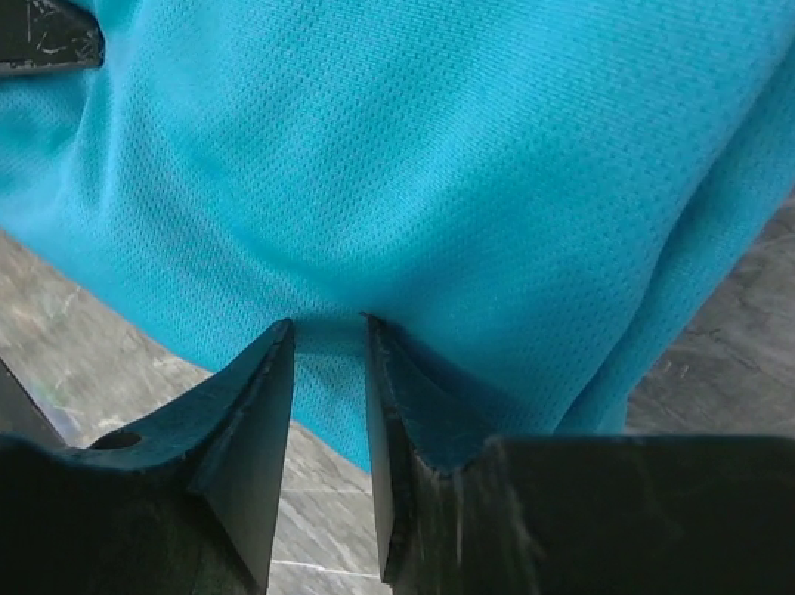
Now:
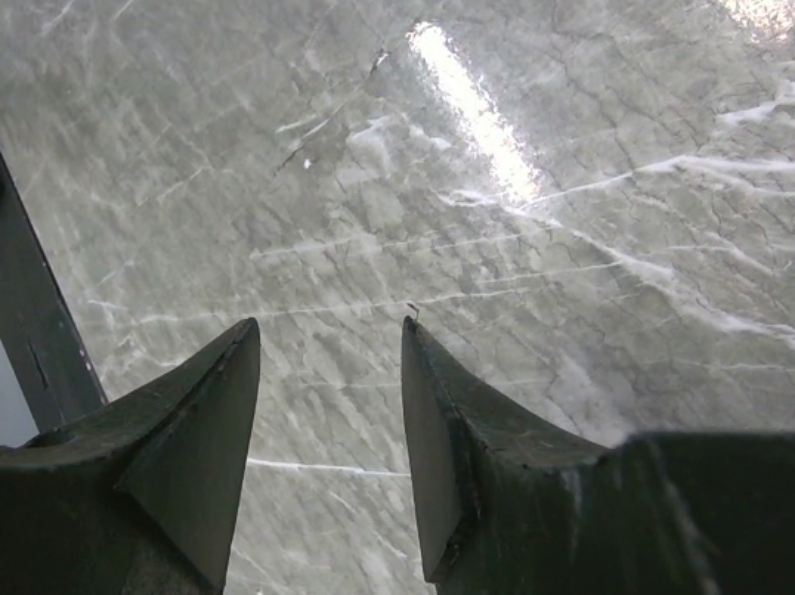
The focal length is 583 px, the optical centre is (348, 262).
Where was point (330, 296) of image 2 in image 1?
hidden
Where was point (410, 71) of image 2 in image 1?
hidden
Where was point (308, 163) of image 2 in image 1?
hidden
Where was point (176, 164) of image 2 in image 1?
[62, 277]
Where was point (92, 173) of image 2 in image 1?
[5, 289]
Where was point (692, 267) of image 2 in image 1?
hidden
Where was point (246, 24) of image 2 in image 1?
hidden
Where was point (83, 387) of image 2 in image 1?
hidden
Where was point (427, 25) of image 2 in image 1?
hidden
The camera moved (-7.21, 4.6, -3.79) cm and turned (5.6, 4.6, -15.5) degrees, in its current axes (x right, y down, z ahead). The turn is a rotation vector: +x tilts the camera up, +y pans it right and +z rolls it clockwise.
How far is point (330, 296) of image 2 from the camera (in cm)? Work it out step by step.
Match in image 1: hidden, so can't triangulate
Depth by eye ≈ 25.7 cm
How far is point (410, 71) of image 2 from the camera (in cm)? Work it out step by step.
Match in image 1: hidden, so can't triangulate
Depth by eye ≈ 21.4 cm
